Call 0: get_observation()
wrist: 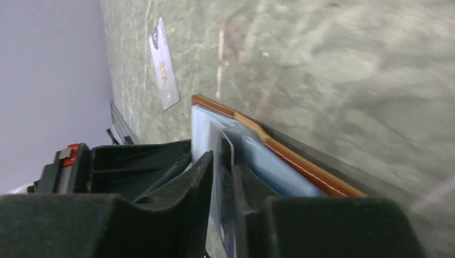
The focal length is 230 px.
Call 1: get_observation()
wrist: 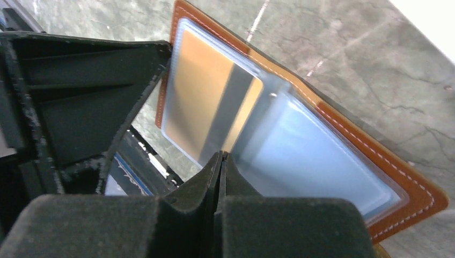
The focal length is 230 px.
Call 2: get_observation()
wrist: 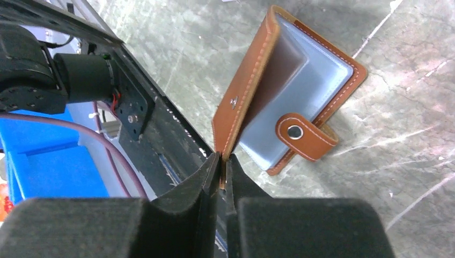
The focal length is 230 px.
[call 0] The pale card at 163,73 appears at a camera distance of 25 cm.
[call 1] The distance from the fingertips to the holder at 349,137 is 8 cm.
